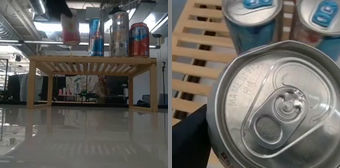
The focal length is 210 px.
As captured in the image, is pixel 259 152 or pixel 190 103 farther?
pixel 190 103

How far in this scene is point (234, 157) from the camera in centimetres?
7.5

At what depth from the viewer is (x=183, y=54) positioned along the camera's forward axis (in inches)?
11.93

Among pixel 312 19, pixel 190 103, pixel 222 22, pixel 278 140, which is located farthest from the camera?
pixel 222 22

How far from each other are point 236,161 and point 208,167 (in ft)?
0.611

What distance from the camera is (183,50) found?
306 millimetres

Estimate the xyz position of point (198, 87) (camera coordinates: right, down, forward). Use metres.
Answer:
(-0.078, 0.004, 0.280)

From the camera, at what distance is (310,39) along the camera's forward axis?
6.11 inches

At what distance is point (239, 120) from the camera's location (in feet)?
0.258

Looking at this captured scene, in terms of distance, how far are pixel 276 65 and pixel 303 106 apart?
0.019 m

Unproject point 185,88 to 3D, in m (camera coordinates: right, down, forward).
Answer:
(-0.096, 0.006, 0.280)

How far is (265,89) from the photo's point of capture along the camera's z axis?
0.081 m

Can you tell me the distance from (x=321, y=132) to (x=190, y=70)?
247 millimetres

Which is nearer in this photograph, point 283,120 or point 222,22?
point 283,120

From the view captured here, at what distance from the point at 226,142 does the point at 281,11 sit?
118 mm

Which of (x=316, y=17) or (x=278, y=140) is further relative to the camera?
(x=316, y=17)

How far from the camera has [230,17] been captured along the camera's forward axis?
0.519ft

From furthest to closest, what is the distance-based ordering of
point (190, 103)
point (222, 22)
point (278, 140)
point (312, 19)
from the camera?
point (222, 22), point (190, 103), point (312, 19), point (278, 140)

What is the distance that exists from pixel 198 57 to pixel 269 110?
24.5 cm

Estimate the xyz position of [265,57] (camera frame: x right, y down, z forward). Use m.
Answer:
(0.004, -0.011, 0.085)

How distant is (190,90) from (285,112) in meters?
0.224

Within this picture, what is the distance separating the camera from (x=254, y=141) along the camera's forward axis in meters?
0.077

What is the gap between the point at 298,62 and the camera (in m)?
0.084
